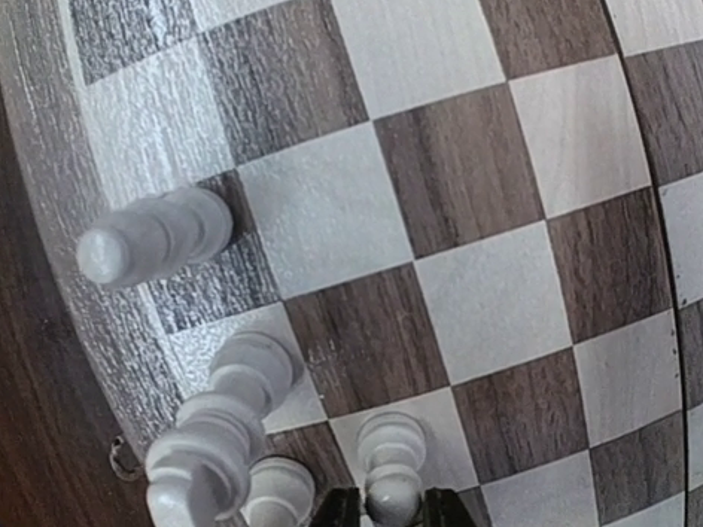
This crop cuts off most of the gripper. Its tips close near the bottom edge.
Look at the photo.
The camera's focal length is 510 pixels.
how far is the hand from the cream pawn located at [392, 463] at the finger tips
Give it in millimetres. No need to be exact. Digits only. 11
